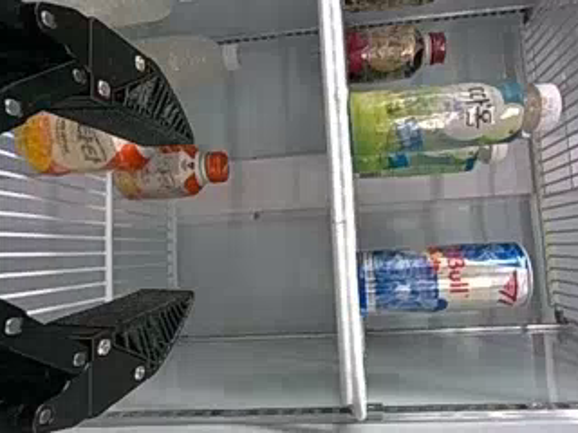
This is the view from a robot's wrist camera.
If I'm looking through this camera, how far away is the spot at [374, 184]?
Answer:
588 mm.
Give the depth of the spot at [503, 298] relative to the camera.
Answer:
279 mm.
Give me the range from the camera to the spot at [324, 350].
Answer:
488 mm.
